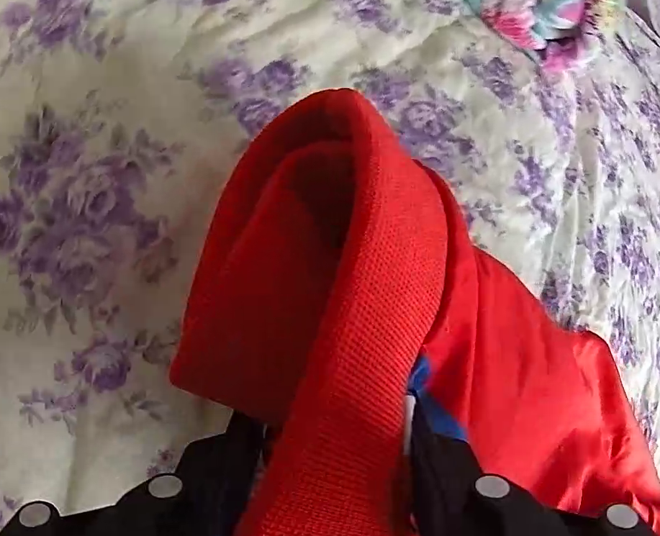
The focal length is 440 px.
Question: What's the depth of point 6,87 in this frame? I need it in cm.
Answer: 12.0 cm from the camera.

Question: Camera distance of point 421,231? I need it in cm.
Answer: Somewhere near 10.0 cm.

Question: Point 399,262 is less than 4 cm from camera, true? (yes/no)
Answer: No.

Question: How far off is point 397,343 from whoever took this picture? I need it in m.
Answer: I'd estimate 0.090 m.

